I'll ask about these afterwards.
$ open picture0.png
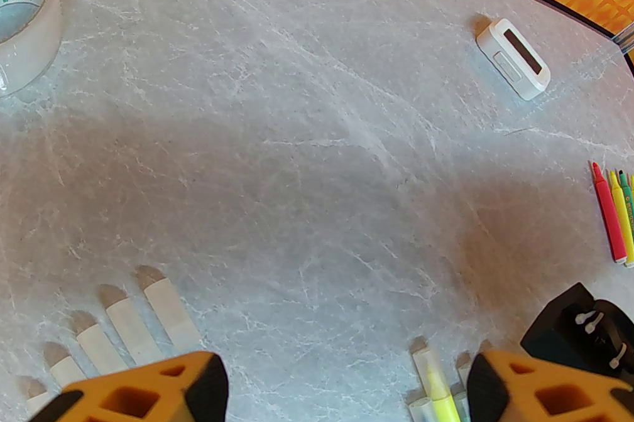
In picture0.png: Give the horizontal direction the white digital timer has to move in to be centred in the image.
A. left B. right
A
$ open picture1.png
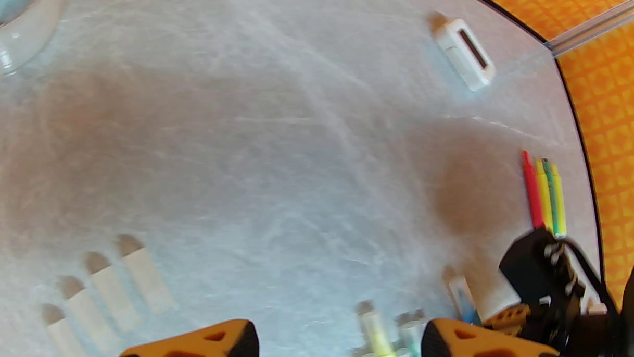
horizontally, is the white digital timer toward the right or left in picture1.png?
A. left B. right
B
